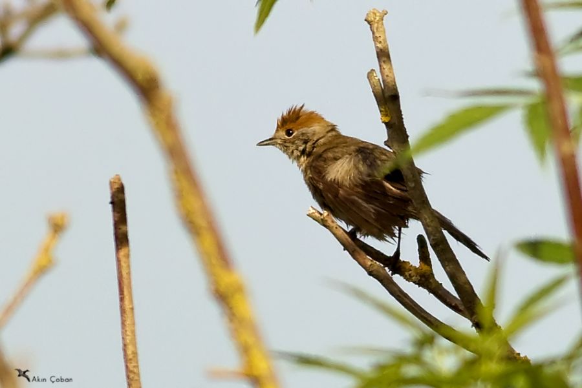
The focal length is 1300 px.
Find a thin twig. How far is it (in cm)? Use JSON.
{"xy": [417, 182], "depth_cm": 76.0}
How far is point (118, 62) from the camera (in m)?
0.500
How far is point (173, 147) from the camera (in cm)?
50.0
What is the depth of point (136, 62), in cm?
50.0
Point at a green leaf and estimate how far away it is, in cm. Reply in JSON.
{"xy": [457, 125], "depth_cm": 55.4}
